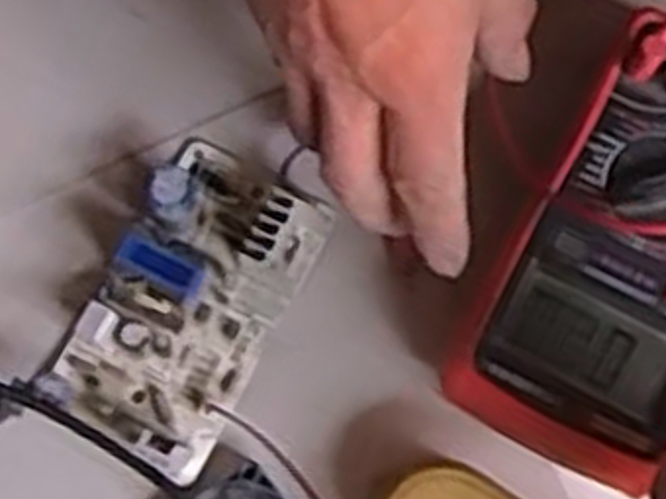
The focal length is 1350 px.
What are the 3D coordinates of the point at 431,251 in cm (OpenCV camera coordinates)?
(3.4, 0.0, 45.9)

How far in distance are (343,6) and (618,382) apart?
7.25 inches

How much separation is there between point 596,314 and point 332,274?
0.108m

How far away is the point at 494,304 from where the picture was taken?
500 mm

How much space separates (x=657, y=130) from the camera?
0.529m

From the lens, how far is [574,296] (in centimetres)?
50.5

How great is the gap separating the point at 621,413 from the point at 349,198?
0.128 metres

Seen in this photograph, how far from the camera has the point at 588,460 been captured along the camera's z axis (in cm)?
49.0

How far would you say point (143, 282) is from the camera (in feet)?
1.697

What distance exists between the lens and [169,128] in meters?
0.568

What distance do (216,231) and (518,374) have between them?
13.8 centimetres

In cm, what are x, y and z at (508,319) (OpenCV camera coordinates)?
(6.4, 2.5, 49.7)

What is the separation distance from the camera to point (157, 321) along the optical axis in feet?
1.754

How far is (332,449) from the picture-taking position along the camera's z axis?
1.755ft

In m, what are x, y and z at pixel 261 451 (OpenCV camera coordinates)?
(-0.027, 0.077, 0.530)

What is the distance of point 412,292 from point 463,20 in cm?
16.2

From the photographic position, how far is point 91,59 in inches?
22.88
